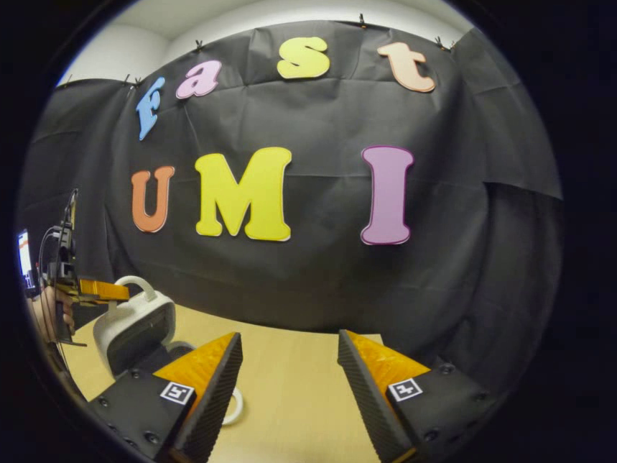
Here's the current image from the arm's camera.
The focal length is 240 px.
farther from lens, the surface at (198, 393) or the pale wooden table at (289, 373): The pale wooden table at (289, 373)
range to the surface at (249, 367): 56 centimetres
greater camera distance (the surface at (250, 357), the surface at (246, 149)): The surface at (246, 149)
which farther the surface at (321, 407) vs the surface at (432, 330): The surface at (432, 330)
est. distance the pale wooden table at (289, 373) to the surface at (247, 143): 82 centimetres
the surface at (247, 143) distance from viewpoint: 72 centimetres
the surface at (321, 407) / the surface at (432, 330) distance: 51 centimetres
